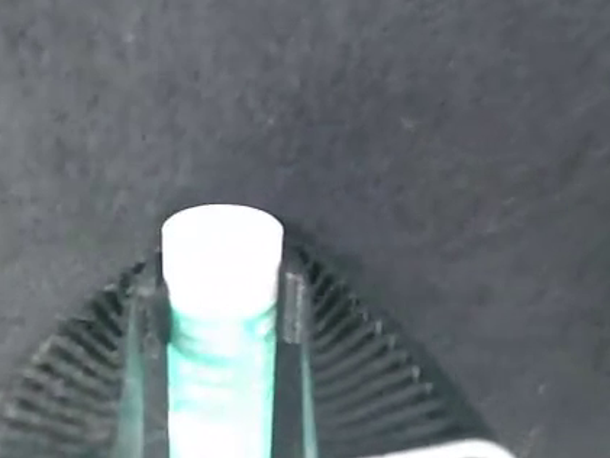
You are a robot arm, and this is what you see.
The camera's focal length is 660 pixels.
[request] Depth reading at the pen located at [222, 280]?
[reply] 11.3 cm.
[request] Length of the straight line joining the pen located at [222, 280] and the spot at pixel [439, 41]?
[reply] 5.4 cm.
[request] i need the depth for the spot at pixel [235, 168]
[reply] 11.6 cm.
[request] Which is further into the scene, the spot at pixel [578, 260] or the spot at pixel [439, 41]?
[reply] The spot at pixel [578, 260].
[request] camera to the spot at pixel [110, 316] distance pls
[reply] 10.5 cm.
[request] How far into the scene is the spot at pixel [170, 315], counting from the camera?
[reply] 11.6 cm.
[request] I'd like the distance from the camera to the spot at pixel [112, 335].
[reply] 10.2 cm.
